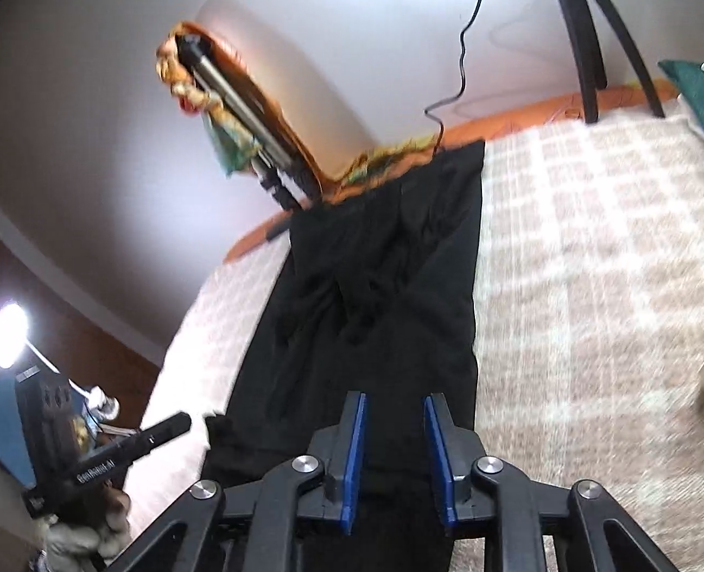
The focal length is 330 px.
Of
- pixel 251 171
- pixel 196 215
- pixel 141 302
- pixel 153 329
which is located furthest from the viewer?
pixel 153 329

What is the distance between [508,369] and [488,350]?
1.6 cm

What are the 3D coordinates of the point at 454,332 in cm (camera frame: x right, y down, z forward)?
(5.1, 2.3, 16.2)

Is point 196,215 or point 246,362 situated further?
point 196,215

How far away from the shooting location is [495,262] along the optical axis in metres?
0.186

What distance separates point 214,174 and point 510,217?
0.503 m

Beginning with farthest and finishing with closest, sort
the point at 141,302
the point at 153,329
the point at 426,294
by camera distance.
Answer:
the point at 153,329, the point at 141,302, the point at 426,294

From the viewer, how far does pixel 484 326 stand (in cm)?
16.3

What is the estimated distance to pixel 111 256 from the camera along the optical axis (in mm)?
910

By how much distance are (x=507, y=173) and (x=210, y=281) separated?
530 millimetres

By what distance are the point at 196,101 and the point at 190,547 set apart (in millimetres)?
431

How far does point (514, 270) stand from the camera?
0.172 metres

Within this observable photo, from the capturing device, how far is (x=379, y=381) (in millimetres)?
175

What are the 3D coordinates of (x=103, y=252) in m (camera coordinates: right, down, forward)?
(-0.854, -0.128, 0.907)

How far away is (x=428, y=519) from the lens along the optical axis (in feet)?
0.368

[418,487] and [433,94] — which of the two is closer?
[418,487]

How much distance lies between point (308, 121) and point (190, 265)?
21.84 inches

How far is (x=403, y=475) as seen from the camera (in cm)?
13.2

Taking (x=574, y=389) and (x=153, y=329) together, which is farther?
(x=153, y=329)

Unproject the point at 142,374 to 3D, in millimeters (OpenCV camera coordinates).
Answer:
(-1076, 422, 1414)

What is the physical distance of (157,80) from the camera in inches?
15.41

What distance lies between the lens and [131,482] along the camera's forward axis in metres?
0.333

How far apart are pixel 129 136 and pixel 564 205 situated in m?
0.696
